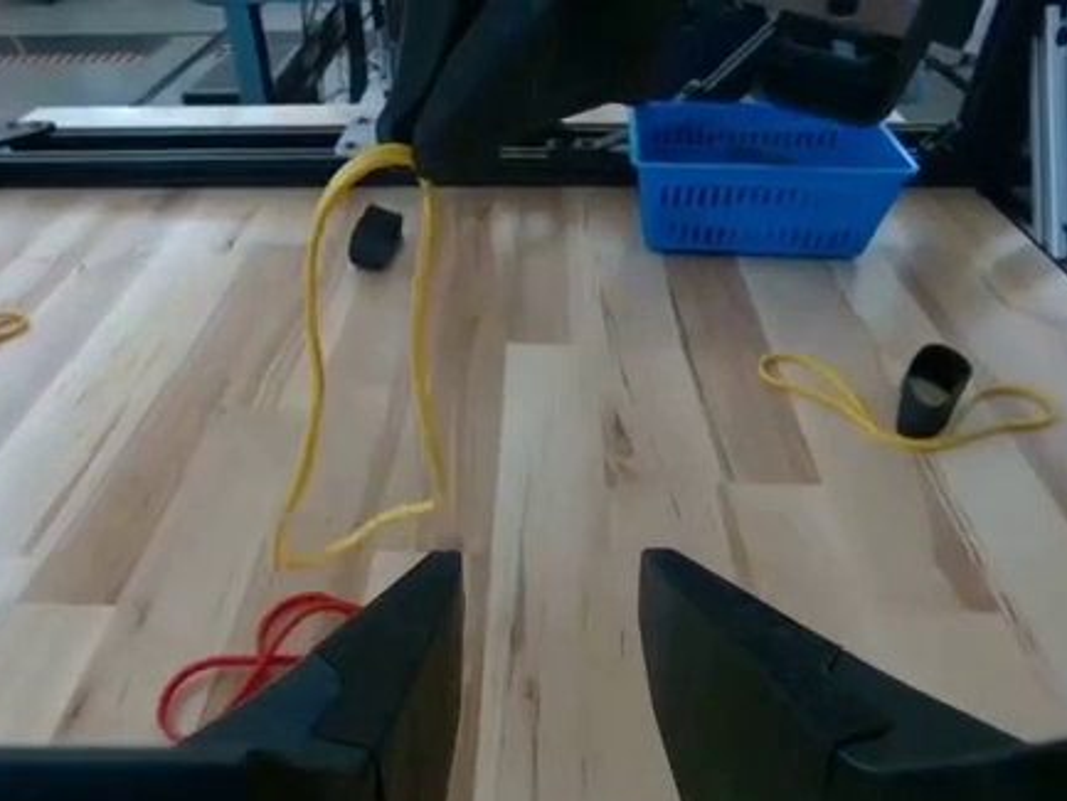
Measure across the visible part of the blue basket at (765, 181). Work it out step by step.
Physical span ~ 13.9 cm
Opposite edges: (640, 176), (903, 184)
Apparent span = sqrt((903 - 640)**2 + (184 - 176)**2) = 263 px
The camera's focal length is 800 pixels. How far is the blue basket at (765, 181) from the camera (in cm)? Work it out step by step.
Distance from the camera = focal length * physical span / apparent span = 800 * 13.9 / 263 = 42.3 cm
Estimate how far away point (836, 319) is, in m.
0.416
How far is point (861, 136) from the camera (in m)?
0.482
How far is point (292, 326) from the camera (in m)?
0.424
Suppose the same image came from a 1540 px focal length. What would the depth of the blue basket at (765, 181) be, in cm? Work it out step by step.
Distance from the camera = focal length * physical span / apparent span = 1540 * 13.9 / 263 = 81.4 cm
